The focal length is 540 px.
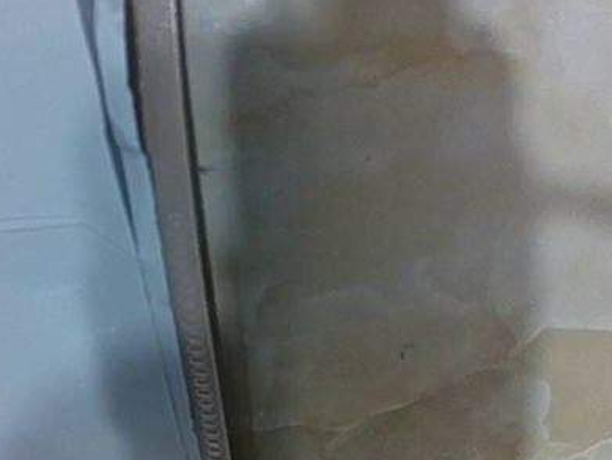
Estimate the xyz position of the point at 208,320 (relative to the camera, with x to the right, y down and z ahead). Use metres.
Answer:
(-0.014, 0.013, 0.077)

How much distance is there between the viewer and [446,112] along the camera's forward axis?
0.07 metres

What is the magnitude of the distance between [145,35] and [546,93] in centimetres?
5.4

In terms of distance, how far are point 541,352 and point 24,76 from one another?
0.290ft

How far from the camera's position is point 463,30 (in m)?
0.07

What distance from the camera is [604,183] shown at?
7.1 centimetres

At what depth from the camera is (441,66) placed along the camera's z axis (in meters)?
0.07

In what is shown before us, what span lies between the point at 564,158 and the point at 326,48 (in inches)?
1.44

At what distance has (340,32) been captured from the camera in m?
0.07

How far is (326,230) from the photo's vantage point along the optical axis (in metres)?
0.07

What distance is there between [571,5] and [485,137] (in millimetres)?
23

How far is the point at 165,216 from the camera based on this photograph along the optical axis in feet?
0.23

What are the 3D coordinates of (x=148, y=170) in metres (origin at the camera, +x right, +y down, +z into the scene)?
(-0.021, -0.008, 0.069)

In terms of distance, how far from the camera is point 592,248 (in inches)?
2.94

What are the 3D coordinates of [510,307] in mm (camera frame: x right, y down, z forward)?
(31, 12, 78)

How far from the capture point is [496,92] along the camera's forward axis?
67 millimetres

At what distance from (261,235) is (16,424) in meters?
0.06

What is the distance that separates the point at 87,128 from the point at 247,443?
5.6cm
